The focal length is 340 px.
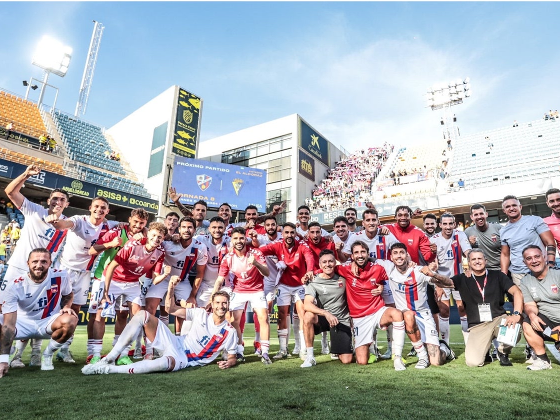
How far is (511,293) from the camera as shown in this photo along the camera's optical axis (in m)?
4.67

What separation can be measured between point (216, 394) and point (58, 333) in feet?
8.32

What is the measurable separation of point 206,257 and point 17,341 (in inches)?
115

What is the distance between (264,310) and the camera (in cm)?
544

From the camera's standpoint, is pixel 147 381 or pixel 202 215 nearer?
pixel 147 381

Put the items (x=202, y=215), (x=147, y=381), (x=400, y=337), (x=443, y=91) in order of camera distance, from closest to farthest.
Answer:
1. (x=147, y=381)
2. (x=400, y=337)
3. (x=202, y=215)
4. (x=443, y=91)

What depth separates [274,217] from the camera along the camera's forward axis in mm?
6519

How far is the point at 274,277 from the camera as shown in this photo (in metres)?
6.28

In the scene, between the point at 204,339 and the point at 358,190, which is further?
the point at 358,190

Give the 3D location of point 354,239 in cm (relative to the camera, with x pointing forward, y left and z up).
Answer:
(629, -136, -54)

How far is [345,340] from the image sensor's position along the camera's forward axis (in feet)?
16.4

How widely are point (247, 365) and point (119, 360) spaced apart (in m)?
1.72

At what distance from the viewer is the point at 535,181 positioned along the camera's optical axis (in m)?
18.3

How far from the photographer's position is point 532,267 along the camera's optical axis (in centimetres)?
449

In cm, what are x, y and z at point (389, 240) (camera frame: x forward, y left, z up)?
(612, -195, -54)

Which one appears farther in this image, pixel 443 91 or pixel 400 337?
pixel 443 91

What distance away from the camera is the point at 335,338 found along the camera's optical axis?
5.05 m

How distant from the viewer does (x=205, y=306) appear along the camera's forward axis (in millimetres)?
6062

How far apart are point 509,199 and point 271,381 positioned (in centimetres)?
482

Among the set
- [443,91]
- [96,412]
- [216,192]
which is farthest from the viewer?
[443,91]

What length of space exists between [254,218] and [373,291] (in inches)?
108

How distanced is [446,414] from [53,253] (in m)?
5.68

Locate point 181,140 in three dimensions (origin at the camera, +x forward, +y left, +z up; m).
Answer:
(25.72, 7.43, 5.27)
